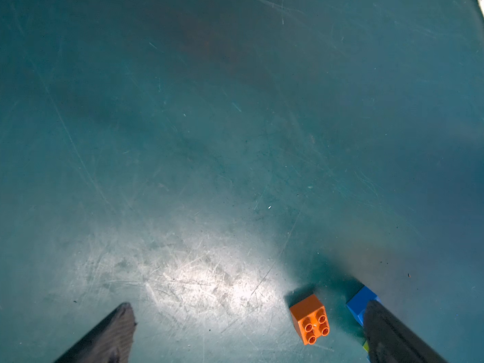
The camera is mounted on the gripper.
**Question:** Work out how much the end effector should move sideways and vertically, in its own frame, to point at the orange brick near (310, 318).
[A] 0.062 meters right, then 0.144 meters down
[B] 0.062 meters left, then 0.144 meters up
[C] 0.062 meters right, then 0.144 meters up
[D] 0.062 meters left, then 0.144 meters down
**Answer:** [A]

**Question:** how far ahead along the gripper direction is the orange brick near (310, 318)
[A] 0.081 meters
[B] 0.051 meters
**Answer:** [A]

